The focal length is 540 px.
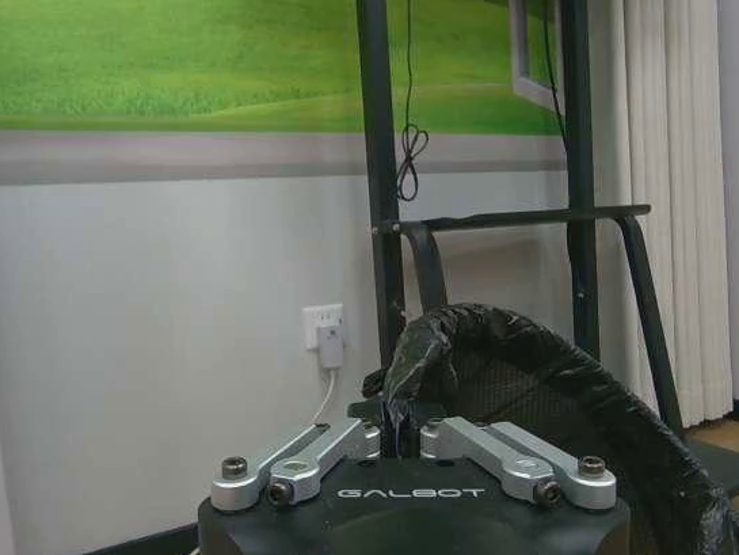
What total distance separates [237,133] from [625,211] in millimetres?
746

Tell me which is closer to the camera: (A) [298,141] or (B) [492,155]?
(A) [298,141]

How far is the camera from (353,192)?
1093mm

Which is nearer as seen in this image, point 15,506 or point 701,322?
point 15,506

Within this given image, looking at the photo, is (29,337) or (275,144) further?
(275,144)

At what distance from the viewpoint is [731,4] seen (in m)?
1.338

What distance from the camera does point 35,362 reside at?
860 mm

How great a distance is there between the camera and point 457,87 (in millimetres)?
1191

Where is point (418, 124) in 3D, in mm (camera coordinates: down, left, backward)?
(-328, -104, -1154)

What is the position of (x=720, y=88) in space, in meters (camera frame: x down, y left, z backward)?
(-0.485, -0.903, -1.378)

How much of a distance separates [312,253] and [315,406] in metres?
0.308

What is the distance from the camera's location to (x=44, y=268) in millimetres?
861

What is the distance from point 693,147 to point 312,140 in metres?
0.948

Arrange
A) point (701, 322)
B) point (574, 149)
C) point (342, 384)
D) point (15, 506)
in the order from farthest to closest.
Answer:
point (701, 322), point (574, 149), point (342, 384), point (15, 506)

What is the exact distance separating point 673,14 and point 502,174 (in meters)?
0.562

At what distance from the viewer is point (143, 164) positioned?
0.920m

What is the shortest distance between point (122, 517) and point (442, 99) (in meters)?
1.037

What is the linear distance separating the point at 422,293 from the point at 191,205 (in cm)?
44.3

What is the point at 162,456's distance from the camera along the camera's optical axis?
0.949 m

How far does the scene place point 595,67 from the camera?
126.8cm

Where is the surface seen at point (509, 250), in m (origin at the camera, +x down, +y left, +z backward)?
(-0.064, -0.331, -1.272)

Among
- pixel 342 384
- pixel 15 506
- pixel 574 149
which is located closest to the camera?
pixel 15 506

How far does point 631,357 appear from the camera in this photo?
125.7 centimetres
